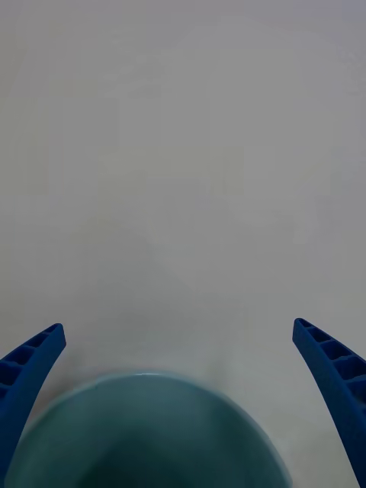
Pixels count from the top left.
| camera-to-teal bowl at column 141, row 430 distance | 22.9 cm |
